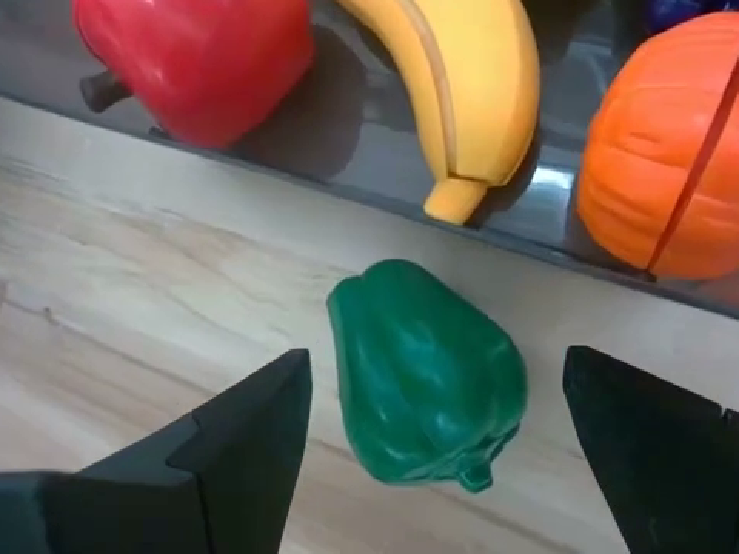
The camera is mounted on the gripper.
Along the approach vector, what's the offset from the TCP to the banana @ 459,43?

29 mm.

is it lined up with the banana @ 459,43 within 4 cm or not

No.

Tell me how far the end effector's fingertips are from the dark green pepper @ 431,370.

5 mm.

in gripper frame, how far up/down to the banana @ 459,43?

Up 66 mm.

